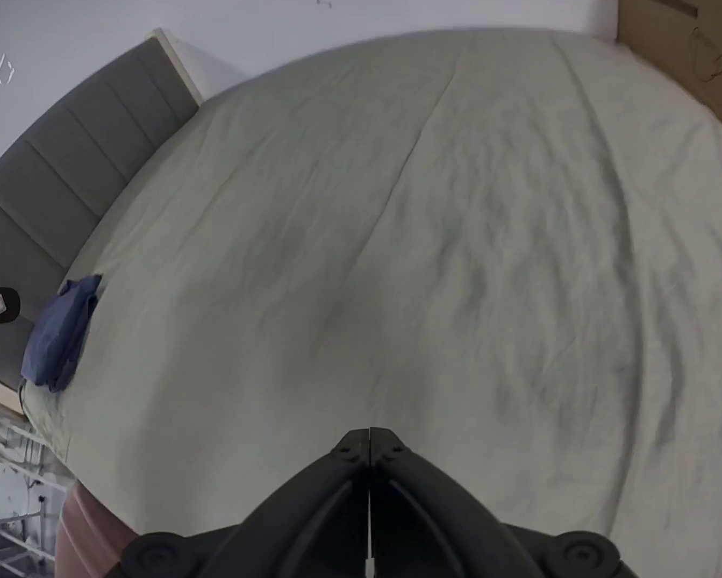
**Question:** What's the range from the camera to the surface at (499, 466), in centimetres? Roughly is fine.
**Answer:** about 14 cm

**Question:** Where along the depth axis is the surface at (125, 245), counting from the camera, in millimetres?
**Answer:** about 432 mm

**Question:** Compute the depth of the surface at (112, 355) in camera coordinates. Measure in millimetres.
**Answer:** about 287 mm

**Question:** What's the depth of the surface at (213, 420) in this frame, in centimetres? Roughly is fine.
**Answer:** about 21 cm

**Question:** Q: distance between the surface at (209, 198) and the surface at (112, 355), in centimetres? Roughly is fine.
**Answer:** about 25 cm

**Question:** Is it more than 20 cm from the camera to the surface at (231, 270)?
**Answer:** yes

